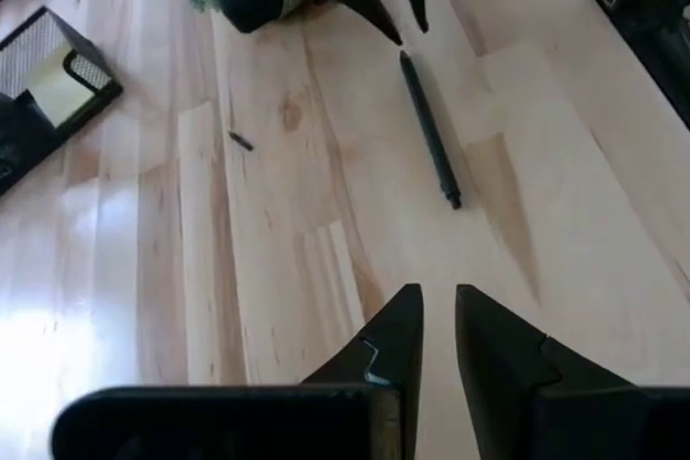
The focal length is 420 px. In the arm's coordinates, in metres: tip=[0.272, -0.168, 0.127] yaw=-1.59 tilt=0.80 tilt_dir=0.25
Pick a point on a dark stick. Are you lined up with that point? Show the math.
Dark stick: pixel (449, 184)
Spot straight below the gripper: (493, 362)
Gap right in the picture ~ -0.019 m
Gap up in the picture ~ 0.113 m
Picture right, in the arm's axes = (cos(yaw), sin(yaw)) = (cos(-1.59), sin(-1.59)) = (-0.019, -1.000)
Picture up, in the arm's axes = (-sin(yaw), cos(yaw)) = (1.000, -0.019)
Move = gap right * picture right + gap up * picture up = -0.019 * (-0.019, -1.000) + 0.113 * (1.000, -0.019) = (0.113, 0.017) m
Target = tip + move = (0.272, -0.168) + (0.113, 0.017) = (0.385, -0.151) m
Length of the move = sqrt(0.113**2 + 0.017**2) = 0.114 m
Lined up (within 0.02 m)? 0.114 >= 0.02, so no
